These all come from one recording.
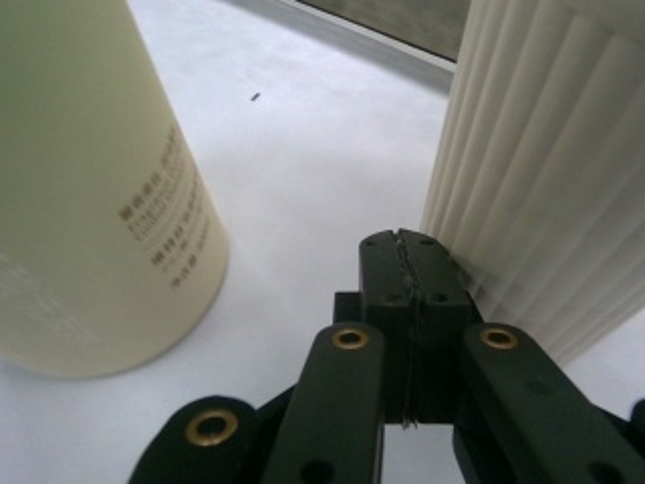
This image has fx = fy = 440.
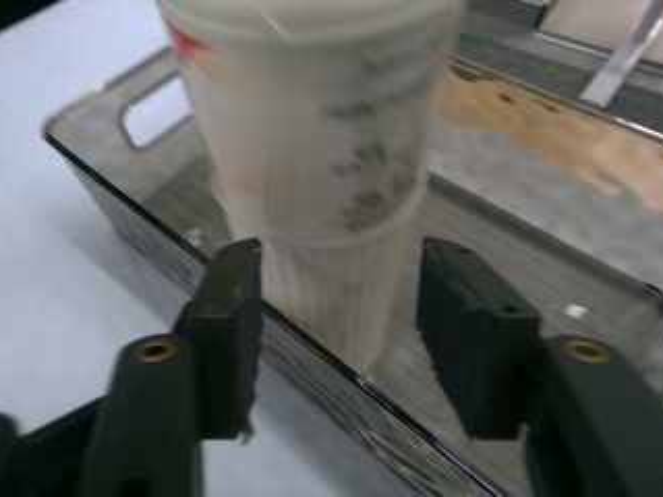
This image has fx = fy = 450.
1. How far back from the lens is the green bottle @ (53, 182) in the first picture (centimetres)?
8.3 centimeters
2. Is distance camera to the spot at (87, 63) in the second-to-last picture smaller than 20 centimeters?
yep
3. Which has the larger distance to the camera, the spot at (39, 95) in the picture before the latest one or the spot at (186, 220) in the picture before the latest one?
the spot at (186, 220) in the picture before the latest one
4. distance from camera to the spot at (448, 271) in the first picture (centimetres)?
8.5 centimeters
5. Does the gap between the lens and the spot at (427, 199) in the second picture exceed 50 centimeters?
nope
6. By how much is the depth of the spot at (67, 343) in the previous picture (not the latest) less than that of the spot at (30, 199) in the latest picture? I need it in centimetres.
15.0 centimeters
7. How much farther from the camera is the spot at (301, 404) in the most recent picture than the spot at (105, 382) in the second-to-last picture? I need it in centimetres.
5.8 centimeters
